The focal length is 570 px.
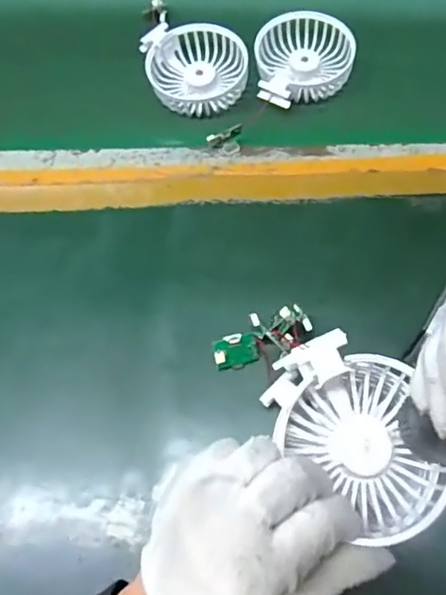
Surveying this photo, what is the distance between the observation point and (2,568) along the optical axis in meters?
0.388

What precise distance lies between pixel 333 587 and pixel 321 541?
0.034m

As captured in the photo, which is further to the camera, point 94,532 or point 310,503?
point 94,532

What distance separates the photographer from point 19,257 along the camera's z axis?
0.464 m

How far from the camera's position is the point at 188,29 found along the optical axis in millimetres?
504

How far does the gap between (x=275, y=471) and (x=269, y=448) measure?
0.014m

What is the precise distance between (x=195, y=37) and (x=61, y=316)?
10.97 inches

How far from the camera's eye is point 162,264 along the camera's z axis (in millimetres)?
443

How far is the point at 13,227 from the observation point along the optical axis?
18.74 inches

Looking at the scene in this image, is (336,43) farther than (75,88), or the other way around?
(75,88)

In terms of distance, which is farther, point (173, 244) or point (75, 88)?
point (75, 88)

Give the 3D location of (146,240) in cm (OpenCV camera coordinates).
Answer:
(-5.9, -4.7, 45.6)

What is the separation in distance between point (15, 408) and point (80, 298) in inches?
3.42

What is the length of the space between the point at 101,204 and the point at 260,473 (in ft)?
0.921

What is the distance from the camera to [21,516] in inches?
15.68

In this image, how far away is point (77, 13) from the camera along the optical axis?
2.131ft

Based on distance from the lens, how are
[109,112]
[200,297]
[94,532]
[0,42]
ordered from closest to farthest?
[94,532] → [200,297] → [0,42] → [109,112]

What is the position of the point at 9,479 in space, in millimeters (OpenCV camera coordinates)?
(-139, 117, 408)

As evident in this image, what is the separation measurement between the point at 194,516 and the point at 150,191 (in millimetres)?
277

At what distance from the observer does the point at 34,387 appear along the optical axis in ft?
1.396

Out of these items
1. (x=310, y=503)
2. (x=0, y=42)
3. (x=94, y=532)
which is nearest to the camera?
(x=310, y=503)

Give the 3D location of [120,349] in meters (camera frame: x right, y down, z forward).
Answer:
(-0.072, 0.035, 0.423)

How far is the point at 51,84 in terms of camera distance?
659 mm
